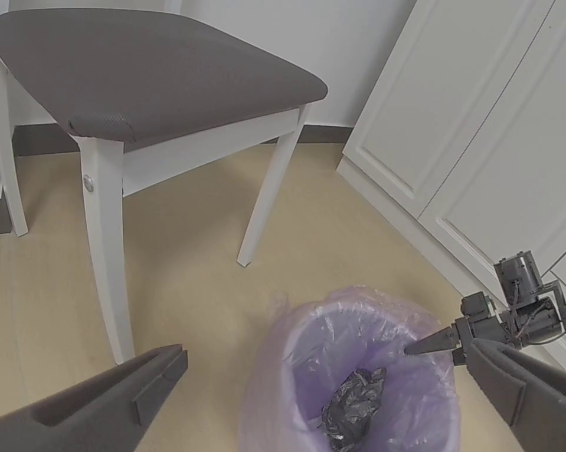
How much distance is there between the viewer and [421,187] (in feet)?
2.979

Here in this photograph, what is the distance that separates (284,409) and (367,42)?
124.9 cm

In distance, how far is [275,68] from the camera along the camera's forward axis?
1.289 ft

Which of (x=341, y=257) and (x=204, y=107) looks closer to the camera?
(x=204, y=107)

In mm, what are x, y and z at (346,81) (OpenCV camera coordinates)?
(256, -597, 1160)

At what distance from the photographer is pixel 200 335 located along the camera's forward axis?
54.6cm

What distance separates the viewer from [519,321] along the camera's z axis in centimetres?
29.5

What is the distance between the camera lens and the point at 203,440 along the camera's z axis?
0.415 metres

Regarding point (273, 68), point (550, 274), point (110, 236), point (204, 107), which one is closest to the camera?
point (204, 107)

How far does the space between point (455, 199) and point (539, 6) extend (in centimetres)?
60.4

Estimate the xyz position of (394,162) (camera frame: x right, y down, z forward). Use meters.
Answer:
(0.374, -0.213, 0.970)

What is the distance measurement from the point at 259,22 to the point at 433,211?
2.608ft

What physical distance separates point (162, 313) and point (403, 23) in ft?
4.448

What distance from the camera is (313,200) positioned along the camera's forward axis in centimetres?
100.0

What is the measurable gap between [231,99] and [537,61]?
0.806m

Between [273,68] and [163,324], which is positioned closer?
[273,68]

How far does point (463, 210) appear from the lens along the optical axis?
810 millimetres

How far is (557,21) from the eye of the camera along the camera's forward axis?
474 millimetres

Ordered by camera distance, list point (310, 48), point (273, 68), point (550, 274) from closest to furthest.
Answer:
1. point (273, 68)
2. point (550, 274)
3. point (310, 48)

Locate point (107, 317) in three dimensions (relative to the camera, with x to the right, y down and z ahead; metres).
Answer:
(-0.219, 0.115, 0.351)

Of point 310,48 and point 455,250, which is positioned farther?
point 310,48

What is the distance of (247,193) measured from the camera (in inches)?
35.72

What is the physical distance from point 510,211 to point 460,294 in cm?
31.6
